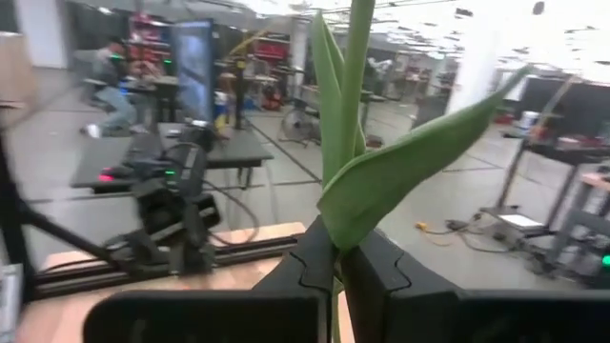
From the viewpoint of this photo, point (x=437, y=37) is 4.714 meters away.
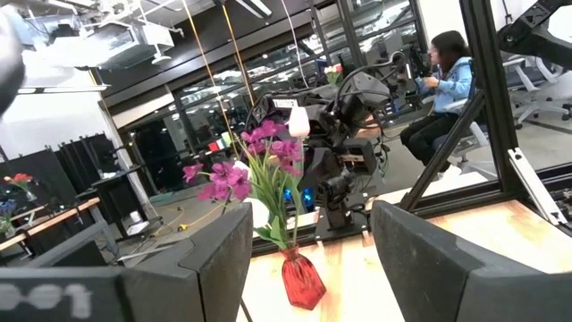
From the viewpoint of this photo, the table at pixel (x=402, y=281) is 0.083 meters away.
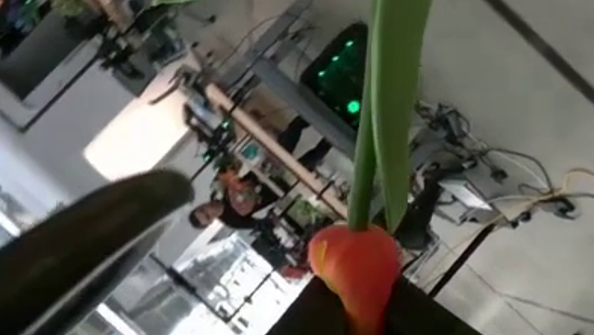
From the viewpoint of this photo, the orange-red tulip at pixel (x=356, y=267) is 0.087 meters away.
